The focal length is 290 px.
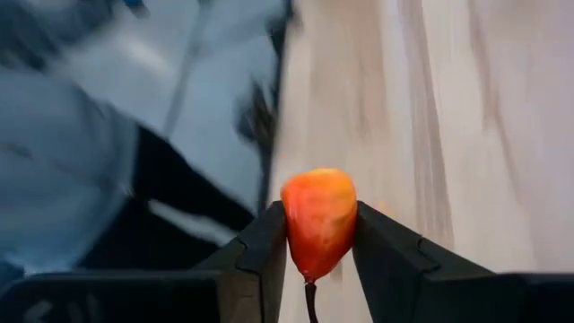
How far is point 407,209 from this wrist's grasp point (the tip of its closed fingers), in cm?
17.6

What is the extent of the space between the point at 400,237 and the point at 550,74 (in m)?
0.262

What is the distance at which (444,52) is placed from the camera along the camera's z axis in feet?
0.961

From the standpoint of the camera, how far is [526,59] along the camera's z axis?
0.248 metres

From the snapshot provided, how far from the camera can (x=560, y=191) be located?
203 millimetres

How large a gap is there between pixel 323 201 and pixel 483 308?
5.6 cm

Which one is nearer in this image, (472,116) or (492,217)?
(492,217)

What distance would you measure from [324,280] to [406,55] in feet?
0.828

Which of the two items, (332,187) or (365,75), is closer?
(332,187)

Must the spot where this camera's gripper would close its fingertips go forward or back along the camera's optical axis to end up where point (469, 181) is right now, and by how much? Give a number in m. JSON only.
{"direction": "forward", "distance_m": 0.128}

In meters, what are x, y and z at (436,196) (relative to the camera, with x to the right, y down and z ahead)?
(0.127, 0.028, 0.246)

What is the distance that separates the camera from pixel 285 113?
385mm

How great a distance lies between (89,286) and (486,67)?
0.326 meters

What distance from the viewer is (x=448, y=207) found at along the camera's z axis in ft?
0.780

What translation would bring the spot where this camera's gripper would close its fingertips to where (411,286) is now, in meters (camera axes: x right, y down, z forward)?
(0.015, 0.007, -0.049)

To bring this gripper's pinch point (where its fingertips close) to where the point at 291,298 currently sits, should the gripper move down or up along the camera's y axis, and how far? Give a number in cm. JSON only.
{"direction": "down", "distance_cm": 11.4}

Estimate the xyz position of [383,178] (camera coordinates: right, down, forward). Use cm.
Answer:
(9.2, 1.5, 27.8)

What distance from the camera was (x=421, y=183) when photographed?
0.257 m

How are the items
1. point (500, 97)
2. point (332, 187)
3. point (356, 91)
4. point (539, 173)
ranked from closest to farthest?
1. point (332, 187)
2. point (539, 173)
3. point (500, 97)
4. point (356, 91)

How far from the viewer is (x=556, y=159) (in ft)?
0.693

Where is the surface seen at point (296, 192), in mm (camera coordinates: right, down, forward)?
(3, 10, 97)

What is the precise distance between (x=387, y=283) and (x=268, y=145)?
0.988 ft

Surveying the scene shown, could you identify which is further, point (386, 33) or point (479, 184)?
point (386, 33)

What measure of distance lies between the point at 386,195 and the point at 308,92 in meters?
0.174

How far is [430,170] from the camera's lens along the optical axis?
25.8cm

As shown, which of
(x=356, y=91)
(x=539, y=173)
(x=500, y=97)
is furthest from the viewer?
(x=356, y=91)

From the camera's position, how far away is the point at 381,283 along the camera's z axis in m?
0.075
